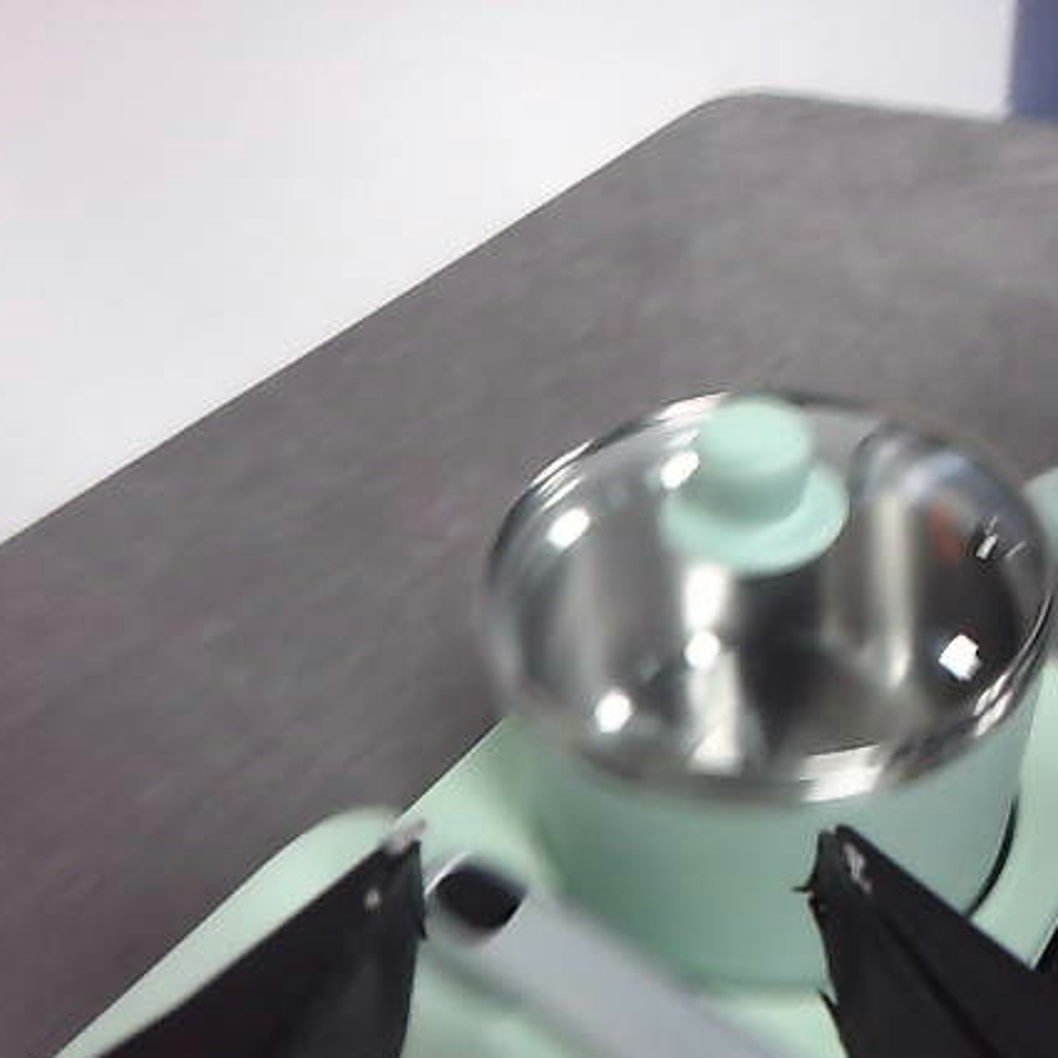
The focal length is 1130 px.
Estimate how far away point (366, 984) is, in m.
0.101
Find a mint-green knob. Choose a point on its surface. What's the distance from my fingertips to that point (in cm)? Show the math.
Where the fingertips would meet: pixel (628, 868), depth: about 12.3 cm
Mint-green knob: pixel (758, 507), depth: about 29.1 cm
Ahead = object depth - fingertip depth = 29.1 - 12.3 = 16.8 cm
Right of the fingertips: about 3.5 cm
Down from the fingertips: about -5.3 cm
Distance = sqrt(ahead^2 + right^2 + down^2) = sqrt(16.8^2 + 3.5^2 + (-5.3)^2) = 18.0 cm
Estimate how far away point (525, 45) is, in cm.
80.1
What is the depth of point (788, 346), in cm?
67.9
